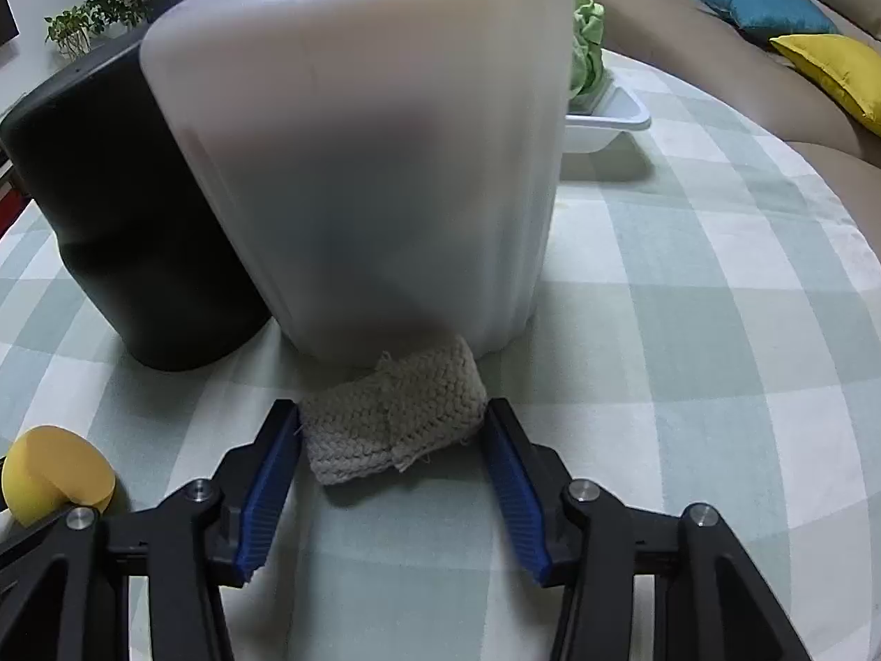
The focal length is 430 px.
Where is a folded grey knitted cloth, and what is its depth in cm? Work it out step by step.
Position in the image: (395, 417)
Opposite edges: (306, 455), (478, 372)
Span in the image = √((478 − 306)² + (455 − 372)²) = 191 px
Physical span ≈ 5.3 cm
Distance from the camera = focal length × physical span / span in the image = 430 × 5.3 / 191 = 11.9 cm
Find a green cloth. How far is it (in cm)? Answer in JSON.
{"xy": [587, 40], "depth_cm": 20.5}
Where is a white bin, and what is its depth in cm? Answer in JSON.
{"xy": [381, 166], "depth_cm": 7.5}
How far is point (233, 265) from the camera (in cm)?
14.4
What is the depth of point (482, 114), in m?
0.066
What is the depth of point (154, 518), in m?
0.065
